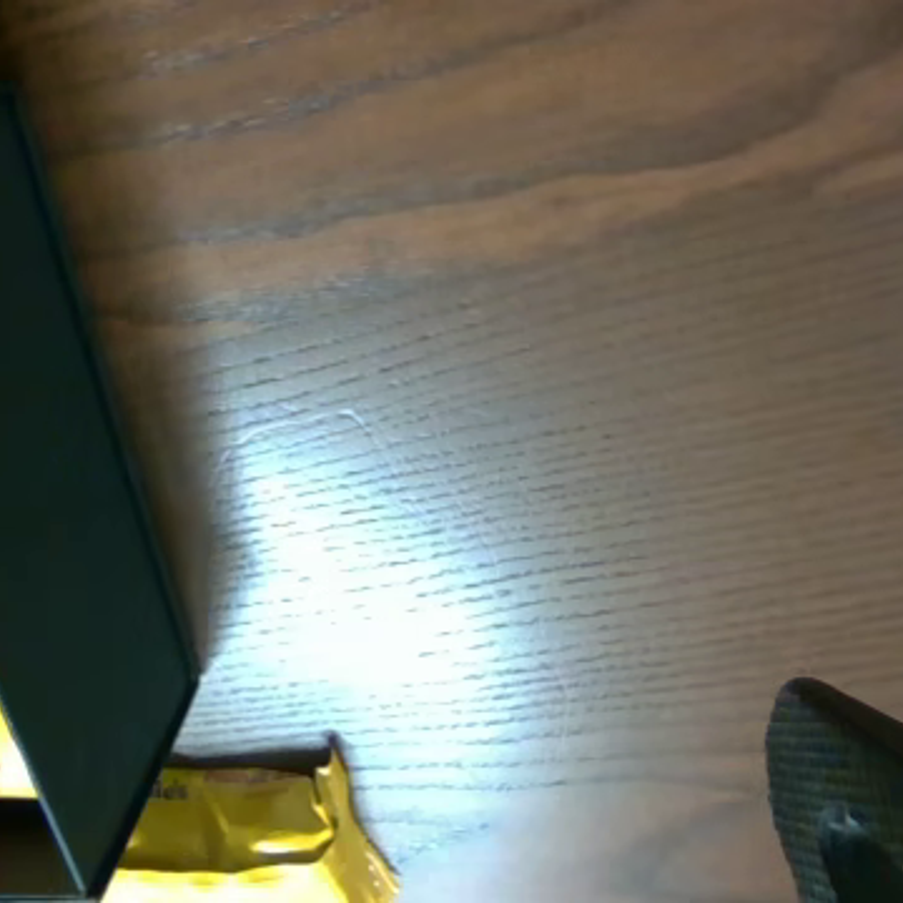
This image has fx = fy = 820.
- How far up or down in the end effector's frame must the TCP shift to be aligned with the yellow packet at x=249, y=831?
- 14.5 cm down.
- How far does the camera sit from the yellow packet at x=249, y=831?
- 25.5 cm.
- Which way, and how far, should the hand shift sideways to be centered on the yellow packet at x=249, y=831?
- 3.6 cm left.
